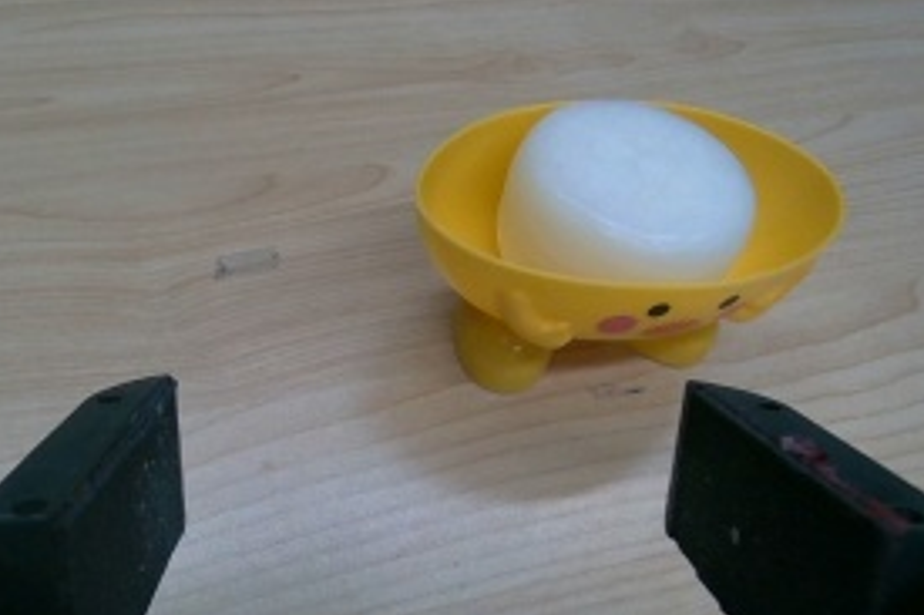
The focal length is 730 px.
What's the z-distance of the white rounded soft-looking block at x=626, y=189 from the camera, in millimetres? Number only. 184
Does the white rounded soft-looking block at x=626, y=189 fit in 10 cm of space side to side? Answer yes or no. yes
